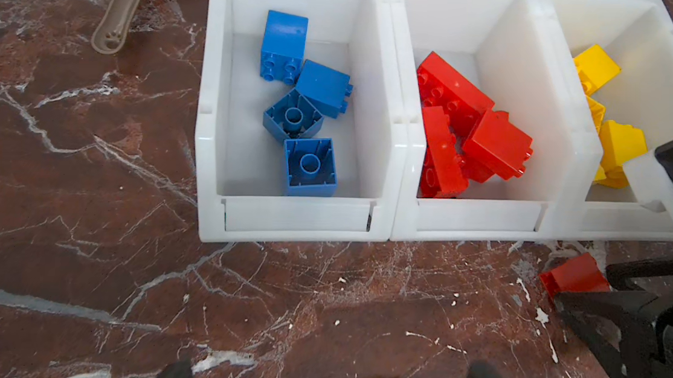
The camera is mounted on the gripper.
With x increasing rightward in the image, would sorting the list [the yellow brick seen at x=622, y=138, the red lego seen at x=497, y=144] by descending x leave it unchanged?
Yes.
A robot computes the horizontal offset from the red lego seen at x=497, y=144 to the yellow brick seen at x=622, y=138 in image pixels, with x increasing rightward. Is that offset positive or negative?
Positive.
